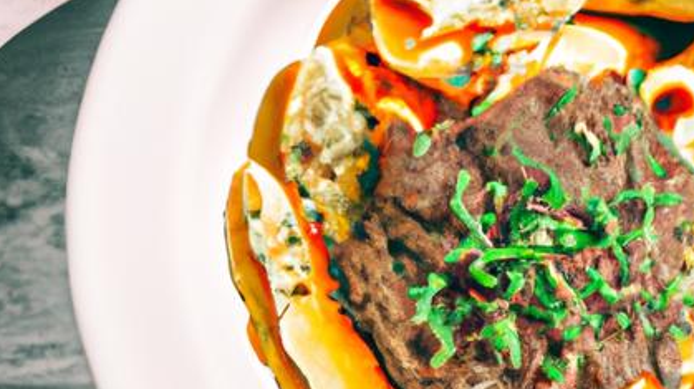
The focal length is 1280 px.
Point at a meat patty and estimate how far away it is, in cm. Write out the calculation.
Pixel: (525, 259)
Edge pixels: (396, 384), (655, 123)
Span in the image = sqrt((655 - 396)^2 + (384 - 123)^2) = 368 px
Physical span: about 8.3 cm
Depth = focal length * physical span / span in the image = 1280 * 8.3 / 368 = 28.9 cm
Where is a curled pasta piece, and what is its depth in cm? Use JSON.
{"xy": [337, 355], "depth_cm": 30.4}
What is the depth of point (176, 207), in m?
0.286
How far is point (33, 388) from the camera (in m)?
0.340
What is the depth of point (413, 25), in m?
0.306
